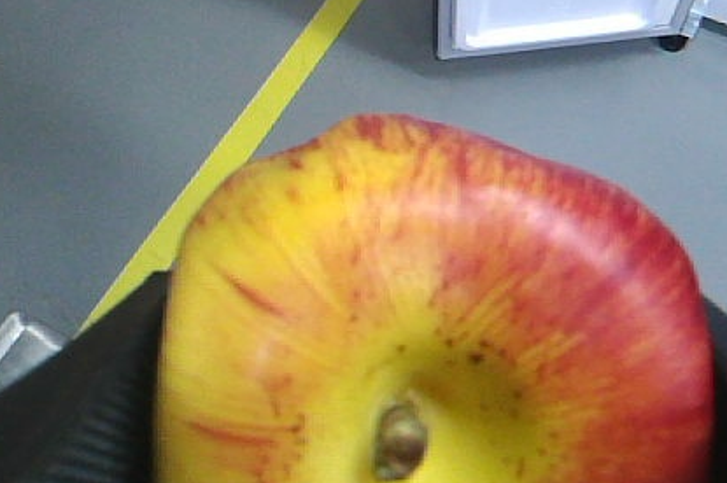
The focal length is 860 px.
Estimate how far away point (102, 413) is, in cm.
8.6
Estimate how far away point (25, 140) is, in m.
1.324
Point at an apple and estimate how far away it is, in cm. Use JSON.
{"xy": [437, 349], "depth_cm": 10.0}
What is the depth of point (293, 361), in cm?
9.4
